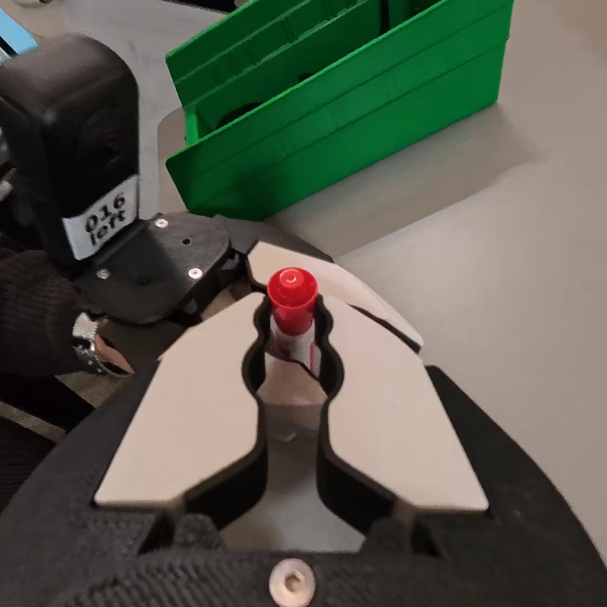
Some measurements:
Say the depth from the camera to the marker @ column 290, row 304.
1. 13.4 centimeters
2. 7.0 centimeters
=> 1. 13.4 centimeters
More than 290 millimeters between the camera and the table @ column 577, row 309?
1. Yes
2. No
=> 2. No
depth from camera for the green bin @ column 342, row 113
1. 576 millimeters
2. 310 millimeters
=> 2. 310 millimeters
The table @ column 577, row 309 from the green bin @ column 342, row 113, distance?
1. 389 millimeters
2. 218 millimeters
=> 2. 218 millimeters
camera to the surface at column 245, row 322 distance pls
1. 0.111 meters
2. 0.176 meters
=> 1. 0.111 meters
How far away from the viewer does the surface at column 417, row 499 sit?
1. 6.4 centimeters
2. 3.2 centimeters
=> 1. 6.4 centimeters
